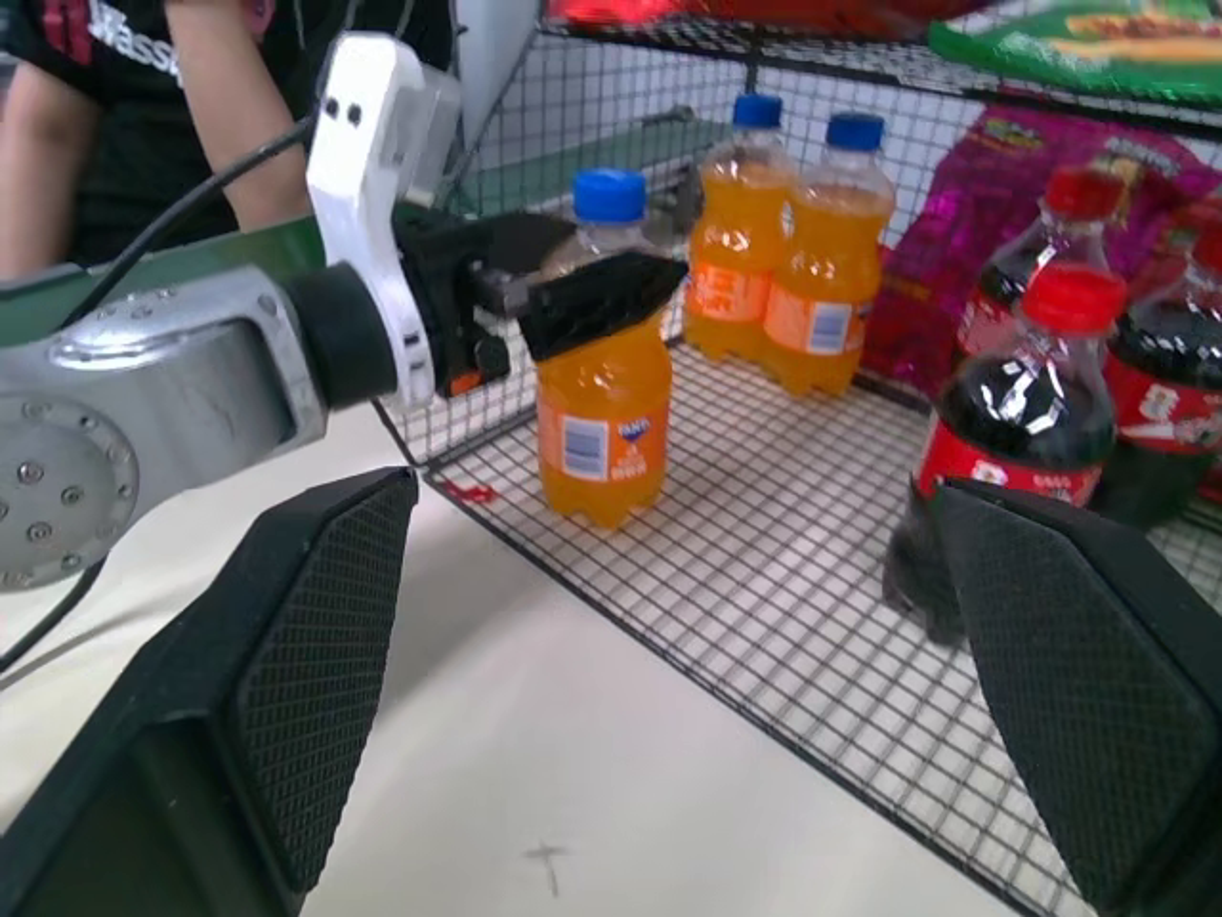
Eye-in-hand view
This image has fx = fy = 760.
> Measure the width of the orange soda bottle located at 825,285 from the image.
5.1 centimetres.
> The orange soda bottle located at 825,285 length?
15.8 centimetres.
